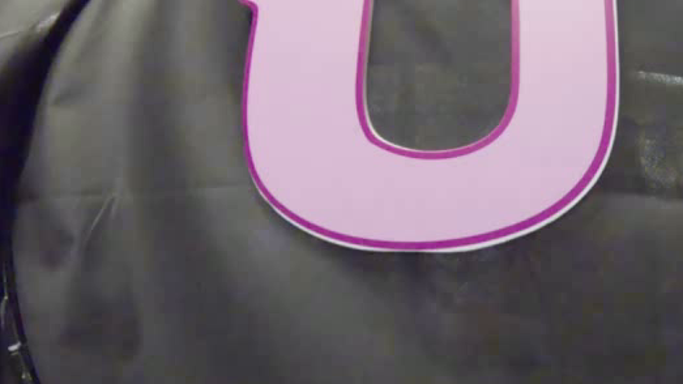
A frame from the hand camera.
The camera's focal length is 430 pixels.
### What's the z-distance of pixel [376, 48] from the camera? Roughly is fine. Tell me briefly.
Roughly 28 cm from the viewpoint.

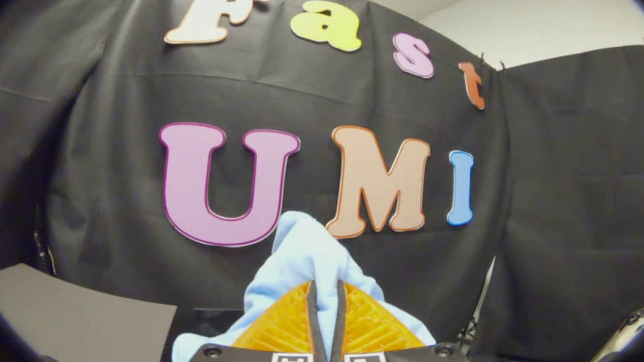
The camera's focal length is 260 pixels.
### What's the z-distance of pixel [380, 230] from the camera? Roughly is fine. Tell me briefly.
Roughly 63 cm from the viewpoint.

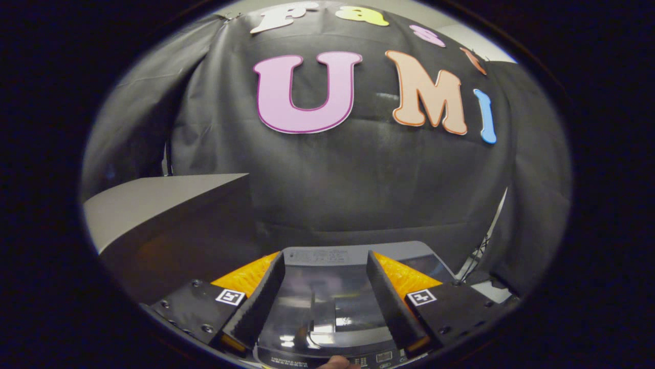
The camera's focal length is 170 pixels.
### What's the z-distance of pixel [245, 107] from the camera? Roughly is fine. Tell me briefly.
Roughly 41 cm from the viewpoint.

